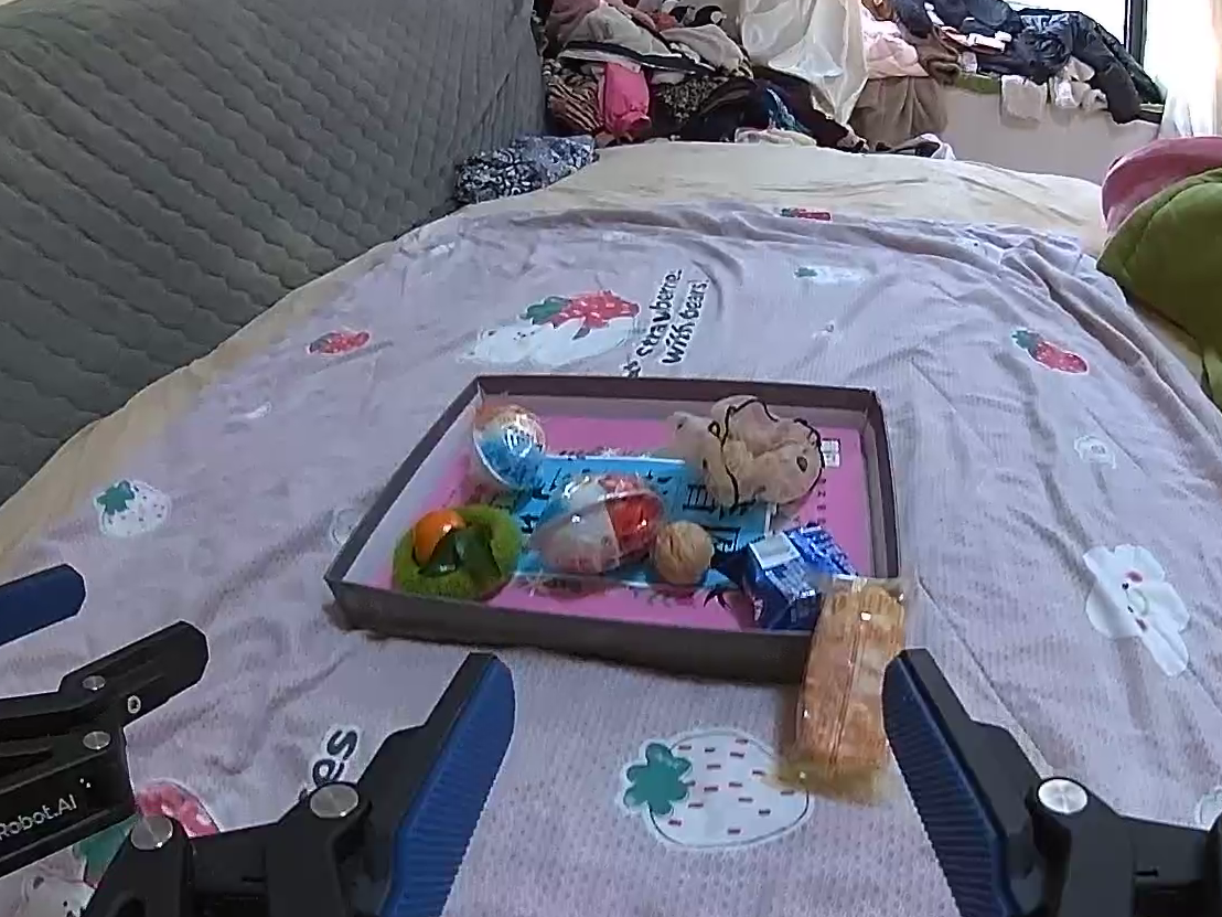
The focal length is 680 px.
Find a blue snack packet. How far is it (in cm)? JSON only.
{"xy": [785, 568], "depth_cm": 33.1}
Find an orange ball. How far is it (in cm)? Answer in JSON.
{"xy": [436, 523], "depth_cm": 35.4}
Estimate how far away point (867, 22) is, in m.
2.147
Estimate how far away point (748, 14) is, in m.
2.019
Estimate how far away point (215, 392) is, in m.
0.564
